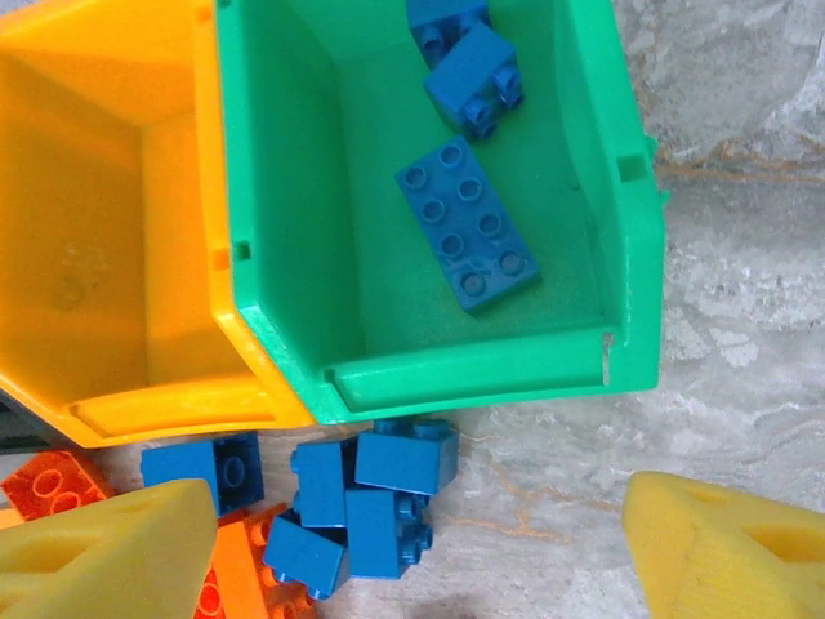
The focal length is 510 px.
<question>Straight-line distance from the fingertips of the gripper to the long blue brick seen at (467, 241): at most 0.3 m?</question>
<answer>Yes.</answer>
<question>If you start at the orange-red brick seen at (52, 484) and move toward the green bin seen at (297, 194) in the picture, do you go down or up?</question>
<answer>up</answer>
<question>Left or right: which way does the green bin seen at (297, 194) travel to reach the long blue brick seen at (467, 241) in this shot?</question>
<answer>right</answer>
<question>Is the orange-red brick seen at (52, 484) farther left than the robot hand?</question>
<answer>Yes.</answer>
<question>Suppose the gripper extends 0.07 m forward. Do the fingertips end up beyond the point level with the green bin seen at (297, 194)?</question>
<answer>No.</answer>
